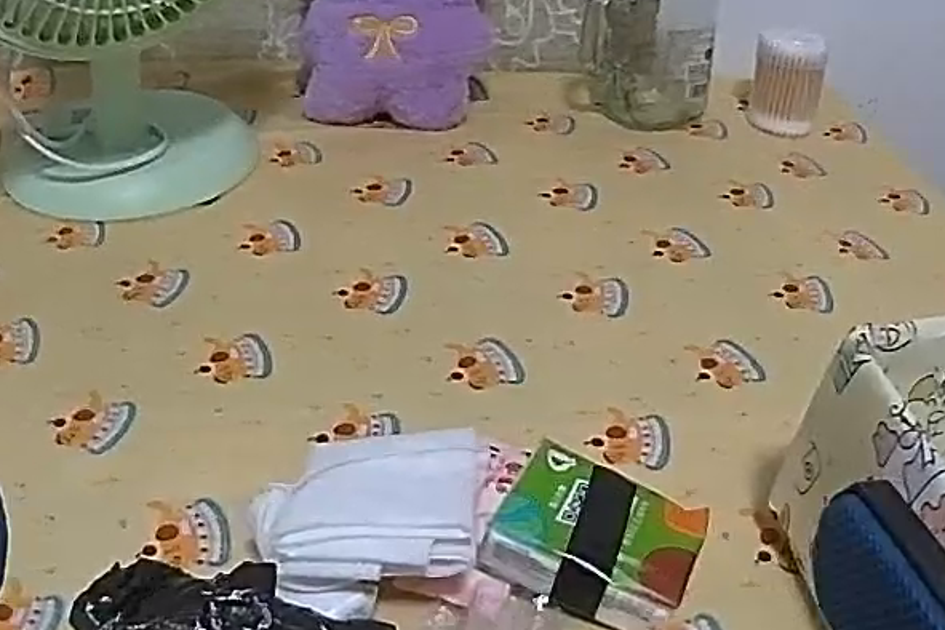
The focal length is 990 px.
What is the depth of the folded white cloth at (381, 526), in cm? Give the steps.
True span ≈ 8.1 cm
Edges: (248, 539), (490, 516)
Apparent span = √((490 - 248)² + (539 - 516)²) = 243 px
Distance = focal length · true span / apparent span = 990 · 8.1 / 243 = 33.0 cm
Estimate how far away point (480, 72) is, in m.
0.807
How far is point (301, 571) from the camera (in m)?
0.302
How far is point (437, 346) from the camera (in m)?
0.473
